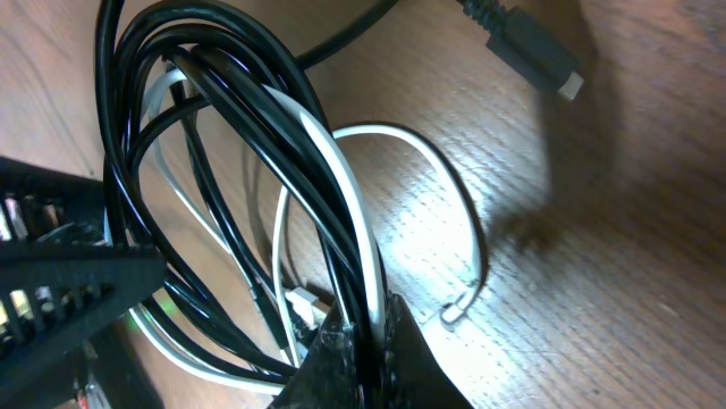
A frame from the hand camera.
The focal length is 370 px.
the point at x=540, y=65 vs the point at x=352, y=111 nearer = the point at x=540, y=65
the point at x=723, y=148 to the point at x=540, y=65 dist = 44mm
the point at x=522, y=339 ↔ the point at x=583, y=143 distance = 63mm
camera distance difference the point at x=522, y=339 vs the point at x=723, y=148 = 34mm
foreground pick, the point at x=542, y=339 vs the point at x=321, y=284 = the point at x=542, y=339
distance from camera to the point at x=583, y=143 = 98mm
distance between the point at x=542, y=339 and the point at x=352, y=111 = 100mm
